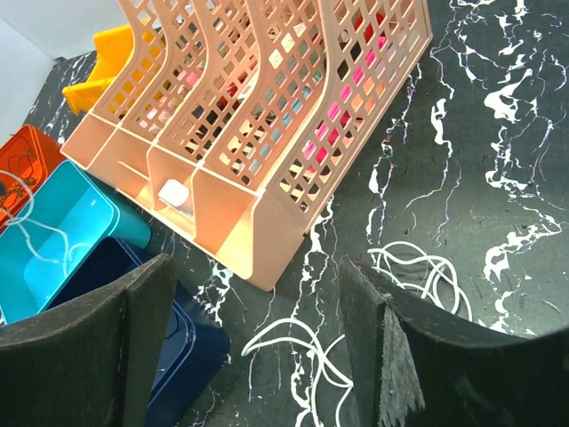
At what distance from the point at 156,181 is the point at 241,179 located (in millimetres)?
95

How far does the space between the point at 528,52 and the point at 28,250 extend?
66.0cm

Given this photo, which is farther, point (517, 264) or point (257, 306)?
point (257, 306)

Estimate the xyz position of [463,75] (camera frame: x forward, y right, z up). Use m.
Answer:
(0.377, 0.174, 0.134)

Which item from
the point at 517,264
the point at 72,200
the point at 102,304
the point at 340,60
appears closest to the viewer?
the point at 102,304

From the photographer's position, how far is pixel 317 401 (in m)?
0.30

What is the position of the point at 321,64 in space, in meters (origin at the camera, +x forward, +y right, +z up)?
(0.421, 0.040, 0.162)

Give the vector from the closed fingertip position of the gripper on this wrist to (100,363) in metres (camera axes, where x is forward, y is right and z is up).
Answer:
(-0.067, -0.029, -0.013)

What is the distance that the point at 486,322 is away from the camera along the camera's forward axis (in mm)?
278

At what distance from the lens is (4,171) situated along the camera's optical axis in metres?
0.66

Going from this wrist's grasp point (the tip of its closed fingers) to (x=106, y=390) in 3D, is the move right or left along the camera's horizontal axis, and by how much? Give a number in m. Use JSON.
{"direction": "left", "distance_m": 0.029}

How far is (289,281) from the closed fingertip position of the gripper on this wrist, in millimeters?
218

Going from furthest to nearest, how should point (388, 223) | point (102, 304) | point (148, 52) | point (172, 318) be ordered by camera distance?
point (148, 52) > point (172, 318) > point (388, 223) > point (102, 304)

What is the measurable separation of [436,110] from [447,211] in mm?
107

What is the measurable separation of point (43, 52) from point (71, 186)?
513mm

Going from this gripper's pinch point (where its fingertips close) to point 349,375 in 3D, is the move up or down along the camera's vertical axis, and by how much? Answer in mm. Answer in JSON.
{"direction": "down", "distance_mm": 108}

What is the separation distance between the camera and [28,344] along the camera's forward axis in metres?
0.06

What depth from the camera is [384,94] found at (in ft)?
1.27

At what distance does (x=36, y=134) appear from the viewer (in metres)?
0.62

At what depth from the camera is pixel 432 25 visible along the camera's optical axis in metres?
0.42

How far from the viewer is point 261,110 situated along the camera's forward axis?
42.0 centimetres

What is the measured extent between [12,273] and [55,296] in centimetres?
18.6

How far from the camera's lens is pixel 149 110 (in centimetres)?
47.6

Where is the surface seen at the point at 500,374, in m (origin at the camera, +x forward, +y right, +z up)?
(0.049, 0.028, -0.021)

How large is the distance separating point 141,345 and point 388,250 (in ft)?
0.85

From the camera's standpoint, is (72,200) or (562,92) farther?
(72,200)
